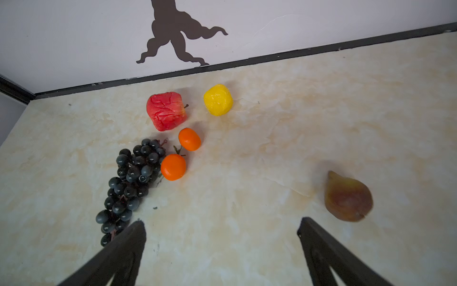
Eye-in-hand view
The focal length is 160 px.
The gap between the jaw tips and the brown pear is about 174 mm.
